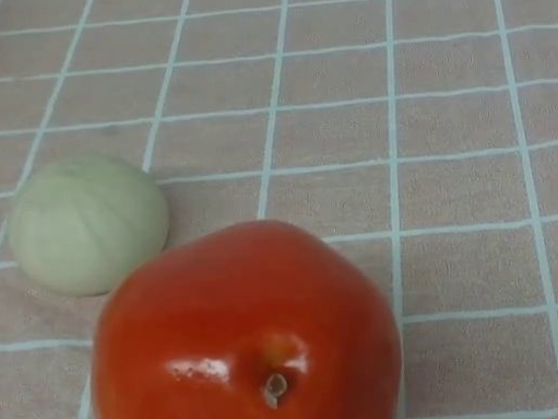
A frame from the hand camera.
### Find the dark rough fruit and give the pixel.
This photo doesn't show any dark rough fruit.

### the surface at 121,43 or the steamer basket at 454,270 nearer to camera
No steamer basket in view, so I can't say.

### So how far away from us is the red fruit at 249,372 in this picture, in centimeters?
about 22.6 centimeters

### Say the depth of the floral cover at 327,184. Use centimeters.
This image doesn't seem to have a floral cover in it.

